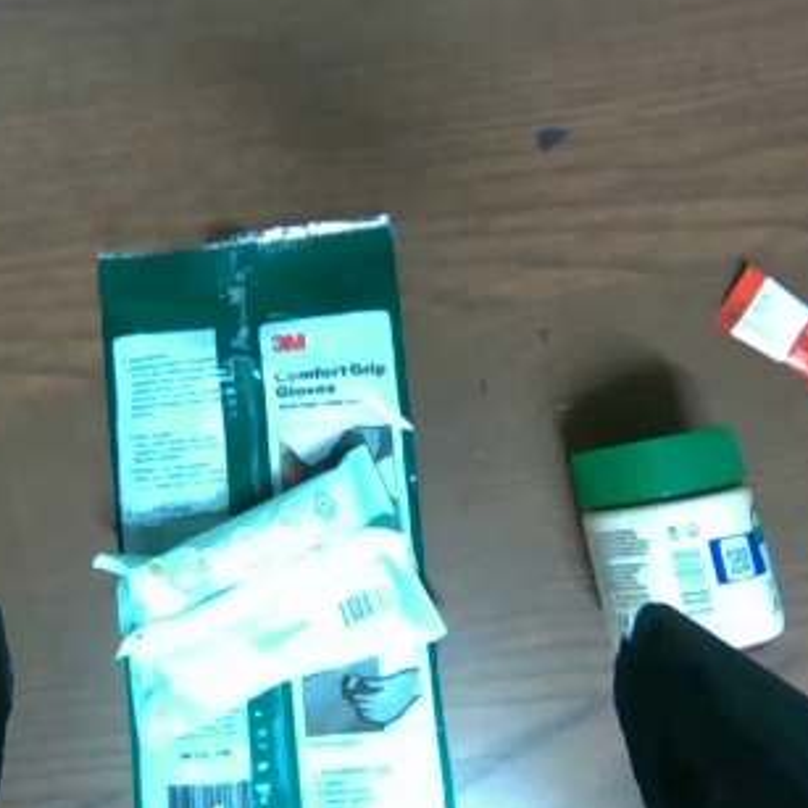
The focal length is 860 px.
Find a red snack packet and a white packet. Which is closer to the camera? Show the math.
Red snack packet: pixel (764, 317), depth ≈ 39.4 cm
White packet: pixel (332, 609), depth ≈ 35.2 cm
Compare the depths: 35.2 < 39.4
Closer: white packet
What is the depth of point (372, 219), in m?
0.407
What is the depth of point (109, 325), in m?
0.400
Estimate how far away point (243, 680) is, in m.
0.349
